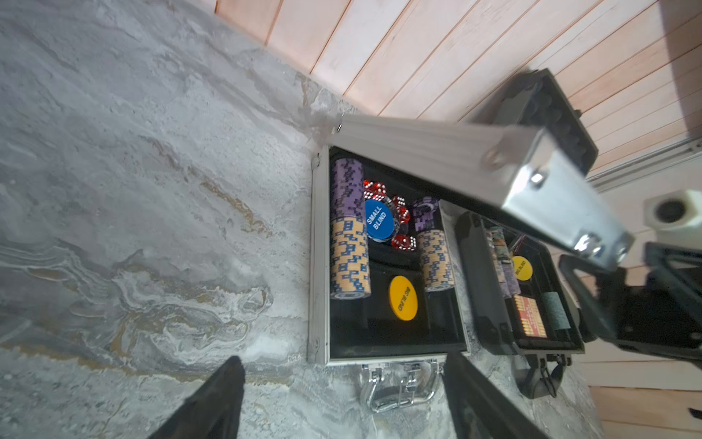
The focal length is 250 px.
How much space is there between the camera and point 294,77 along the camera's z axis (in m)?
0.331

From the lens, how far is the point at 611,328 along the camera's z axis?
0.719ft

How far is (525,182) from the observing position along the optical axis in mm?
108

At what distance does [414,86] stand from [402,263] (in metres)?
0.289

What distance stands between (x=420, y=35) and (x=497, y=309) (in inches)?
14.91

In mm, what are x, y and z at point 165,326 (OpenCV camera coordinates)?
(-124, 67, 161)

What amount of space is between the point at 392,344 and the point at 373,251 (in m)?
0.091

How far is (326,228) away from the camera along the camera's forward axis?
0.785ft

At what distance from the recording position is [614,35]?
37.8 cm

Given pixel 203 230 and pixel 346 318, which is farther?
pixel 346 318

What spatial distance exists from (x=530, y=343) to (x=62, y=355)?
51.5 cm

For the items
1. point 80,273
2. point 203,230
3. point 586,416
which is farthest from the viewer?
point 586,416

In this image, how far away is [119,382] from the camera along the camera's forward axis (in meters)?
0.139

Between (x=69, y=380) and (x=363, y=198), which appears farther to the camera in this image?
(x=363, y=198)

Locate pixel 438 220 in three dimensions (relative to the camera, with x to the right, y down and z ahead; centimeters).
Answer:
(12.1, 0.1, 34.2)

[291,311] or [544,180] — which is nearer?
[544,180]

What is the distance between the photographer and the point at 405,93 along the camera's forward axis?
1.415ft

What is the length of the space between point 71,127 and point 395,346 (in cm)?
30.0

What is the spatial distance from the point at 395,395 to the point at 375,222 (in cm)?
16.7

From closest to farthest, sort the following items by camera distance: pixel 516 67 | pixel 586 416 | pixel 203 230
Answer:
1. pixel 203 230
2. pixel 516 67
3. pixel 586 416

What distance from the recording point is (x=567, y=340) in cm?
49.5

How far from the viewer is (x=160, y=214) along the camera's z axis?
0.599ft

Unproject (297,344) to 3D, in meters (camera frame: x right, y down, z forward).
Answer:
(-0.046, 0.100, 0.209)
